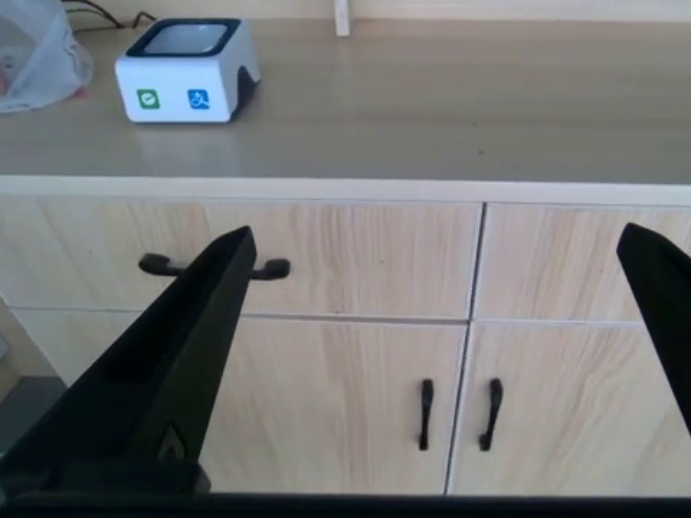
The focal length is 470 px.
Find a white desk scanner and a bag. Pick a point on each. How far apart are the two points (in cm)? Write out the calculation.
White desk scanner: at (187, 71), depth ≈ 39.6 cm
Bag: at (43, 65), depth ≈ 47.0 cm
Offset across the image ≈ 18.3 cm
Depth offset = 47.0 - 39.6 = 7.4 cm
Distance = sqrt(offset across the image^2 + depth offset^2) = sqrt(18.3^2 + 7.4^2) = 19.7 cm
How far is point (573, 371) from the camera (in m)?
0.51
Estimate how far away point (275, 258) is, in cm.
40.2
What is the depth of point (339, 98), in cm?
47.3
